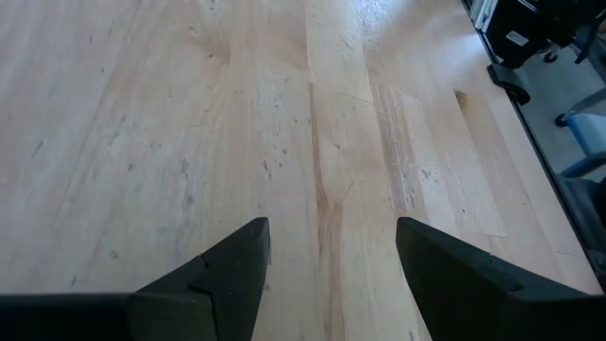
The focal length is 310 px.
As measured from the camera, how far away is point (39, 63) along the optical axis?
0.375 feet

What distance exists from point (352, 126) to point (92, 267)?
0.452 ft

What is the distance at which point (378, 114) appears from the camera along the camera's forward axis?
0.195 meters

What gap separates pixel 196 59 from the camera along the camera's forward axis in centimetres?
15.0

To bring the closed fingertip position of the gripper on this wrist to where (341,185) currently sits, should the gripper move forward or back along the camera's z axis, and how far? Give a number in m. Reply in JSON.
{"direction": "forward", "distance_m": 0.044}

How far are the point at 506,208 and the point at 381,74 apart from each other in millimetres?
128

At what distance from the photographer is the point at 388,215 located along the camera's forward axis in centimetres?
15.8

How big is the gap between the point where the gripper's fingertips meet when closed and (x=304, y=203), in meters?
0.032

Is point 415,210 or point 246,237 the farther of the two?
point 415,210

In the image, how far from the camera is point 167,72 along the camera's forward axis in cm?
13.8

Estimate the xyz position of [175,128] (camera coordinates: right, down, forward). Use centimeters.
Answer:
(-5.4, -1.9, 12.7)

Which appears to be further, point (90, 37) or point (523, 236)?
point (523, 236)

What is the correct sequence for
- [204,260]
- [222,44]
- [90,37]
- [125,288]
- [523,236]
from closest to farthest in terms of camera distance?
[204,260]
[125,288]
[90,37]
[222,44]
[523,236]

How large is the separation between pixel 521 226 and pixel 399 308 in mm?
133

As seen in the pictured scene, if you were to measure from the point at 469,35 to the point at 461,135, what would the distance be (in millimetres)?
181

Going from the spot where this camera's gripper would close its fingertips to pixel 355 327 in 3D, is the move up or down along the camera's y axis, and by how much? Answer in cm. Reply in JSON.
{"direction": "down", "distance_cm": 4.2}

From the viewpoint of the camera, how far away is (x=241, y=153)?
136 mm

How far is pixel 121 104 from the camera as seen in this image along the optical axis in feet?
0.399

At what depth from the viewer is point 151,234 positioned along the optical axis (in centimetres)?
10.5

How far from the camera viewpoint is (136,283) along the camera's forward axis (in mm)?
96

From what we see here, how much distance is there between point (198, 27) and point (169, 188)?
0.308 feet

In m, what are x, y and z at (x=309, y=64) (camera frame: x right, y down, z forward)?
(0.002, -0.066, 0.187)

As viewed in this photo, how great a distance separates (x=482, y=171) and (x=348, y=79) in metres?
0.118

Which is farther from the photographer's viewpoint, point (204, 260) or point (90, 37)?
point (90, 37)

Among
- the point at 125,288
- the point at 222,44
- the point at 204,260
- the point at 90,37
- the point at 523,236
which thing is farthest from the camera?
the point at 523,236

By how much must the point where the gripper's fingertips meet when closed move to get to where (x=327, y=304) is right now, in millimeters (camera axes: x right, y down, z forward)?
(-2, 33, 12)

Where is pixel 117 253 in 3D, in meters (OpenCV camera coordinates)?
(-0.060, 0.026, 0.098)
